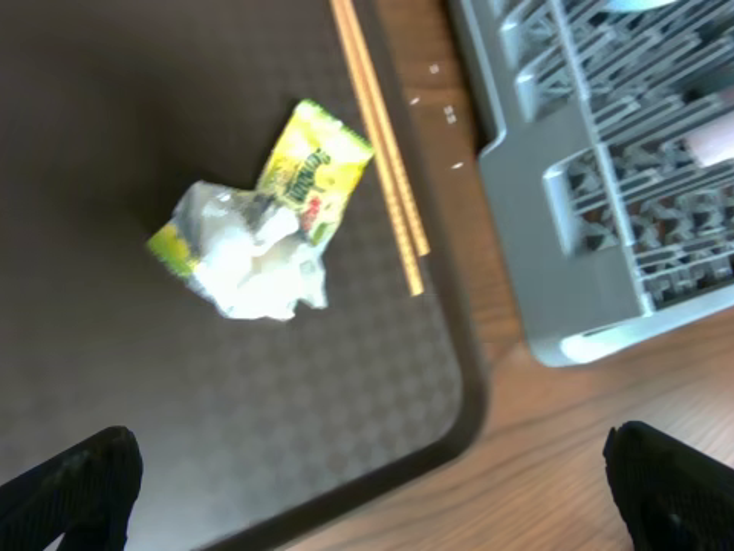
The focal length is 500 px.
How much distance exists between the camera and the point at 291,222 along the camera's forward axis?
279 millimetres

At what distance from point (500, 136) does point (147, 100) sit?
233 mm

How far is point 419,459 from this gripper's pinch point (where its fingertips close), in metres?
0.237

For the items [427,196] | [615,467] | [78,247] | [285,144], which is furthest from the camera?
[427,196]

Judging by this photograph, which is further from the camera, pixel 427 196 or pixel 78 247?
pixel 427 196

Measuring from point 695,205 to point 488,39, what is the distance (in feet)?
0.927

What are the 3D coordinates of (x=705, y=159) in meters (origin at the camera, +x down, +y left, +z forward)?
(-0.112, -0.328, 0.471)

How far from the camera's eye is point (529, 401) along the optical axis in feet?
1.187

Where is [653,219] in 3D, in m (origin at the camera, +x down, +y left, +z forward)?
(-0.052, -0.265, 0.453)

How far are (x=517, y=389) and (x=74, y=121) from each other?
32.7 cm

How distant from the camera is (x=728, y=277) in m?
0.470

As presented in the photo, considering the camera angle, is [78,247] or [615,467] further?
[78,247]

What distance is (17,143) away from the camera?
0.827 ft

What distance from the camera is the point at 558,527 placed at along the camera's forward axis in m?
0.352

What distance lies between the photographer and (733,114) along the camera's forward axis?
0.434m

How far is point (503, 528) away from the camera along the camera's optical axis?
0.333m

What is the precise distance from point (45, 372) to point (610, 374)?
39.2cm

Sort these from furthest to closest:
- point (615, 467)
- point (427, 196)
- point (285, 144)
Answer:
point (427, 196) → point (285, 144) → point (615, 467)

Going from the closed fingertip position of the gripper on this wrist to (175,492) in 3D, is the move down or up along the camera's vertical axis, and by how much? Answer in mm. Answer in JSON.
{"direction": "down", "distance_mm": 77}

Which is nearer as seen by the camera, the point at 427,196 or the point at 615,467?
the point at 615,467

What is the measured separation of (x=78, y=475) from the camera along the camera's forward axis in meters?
0.077

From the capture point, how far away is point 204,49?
30.5cm

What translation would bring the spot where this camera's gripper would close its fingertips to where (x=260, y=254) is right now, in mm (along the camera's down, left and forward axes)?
(-45, 57, 168)

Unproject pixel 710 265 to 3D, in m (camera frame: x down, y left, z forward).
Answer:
(-0.010, -0.328, 0.466)

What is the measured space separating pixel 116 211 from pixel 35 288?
0.054 meters

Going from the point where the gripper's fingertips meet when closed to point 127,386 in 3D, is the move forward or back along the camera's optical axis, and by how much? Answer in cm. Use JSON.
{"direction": "forward", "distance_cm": 15.7}
